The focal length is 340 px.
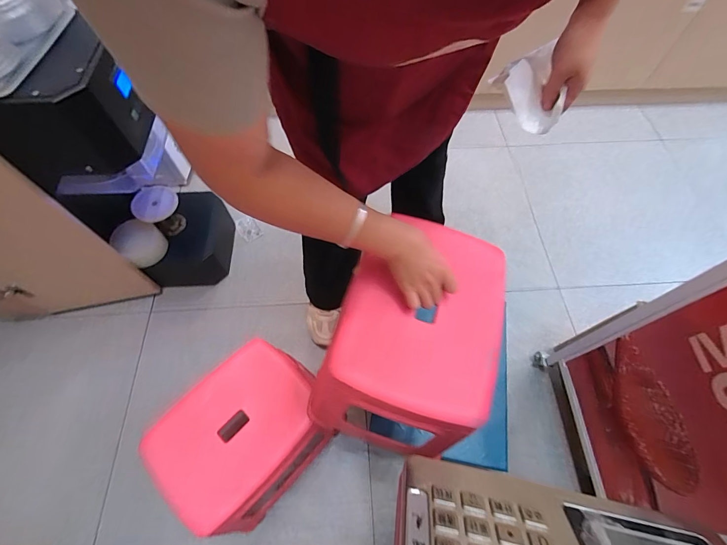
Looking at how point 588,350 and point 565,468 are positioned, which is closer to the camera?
point 588,350

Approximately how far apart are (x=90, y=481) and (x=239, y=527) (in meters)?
0.400

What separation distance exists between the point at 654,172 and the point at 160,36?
5.776ft

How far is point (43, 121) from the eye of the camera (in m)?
0.584

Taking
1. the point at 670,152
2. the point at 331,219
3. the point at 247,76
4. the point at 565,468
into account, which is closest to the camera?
the point at 247,76

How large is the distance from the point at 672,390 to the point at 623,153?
4.256ft

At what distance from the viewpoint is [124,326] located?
973 mm

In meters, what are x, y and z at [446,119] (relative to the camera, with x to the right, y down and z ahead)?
(0.136, -0.254, 0.562)

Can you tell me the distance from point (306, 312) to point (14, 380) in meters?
0.799

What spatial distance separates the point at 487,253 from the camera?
1.719ft

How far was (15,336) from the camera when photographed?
0.968 metres

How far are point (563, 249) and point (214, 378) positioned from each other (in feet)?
3.555

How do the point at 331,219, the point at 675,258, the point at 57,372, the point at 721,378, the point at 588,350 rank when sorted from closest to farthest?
the point at 331,219
the point at 721,378
the point at 588,350
the point at 57,372
the point at 675,258

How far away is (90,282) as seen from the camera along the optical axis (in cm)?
97.8

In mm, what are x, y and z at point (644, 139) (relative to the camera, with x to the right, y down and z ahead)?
(1208, -574, 1463)

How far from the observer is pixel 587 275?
1074 mm

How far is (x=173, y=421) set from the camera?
609 millimetres

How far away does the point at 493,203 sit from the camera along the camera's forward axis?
120.1cm

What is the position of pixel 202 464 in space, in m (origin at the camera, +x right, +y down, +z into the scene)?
(-0.275, 0.329, 0.581)

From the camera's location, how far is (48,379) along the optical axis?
92.2cm

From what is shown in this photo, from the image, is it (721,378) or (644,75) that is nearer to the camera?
(721,378)

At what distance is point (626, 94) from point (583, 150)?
1.393 feet
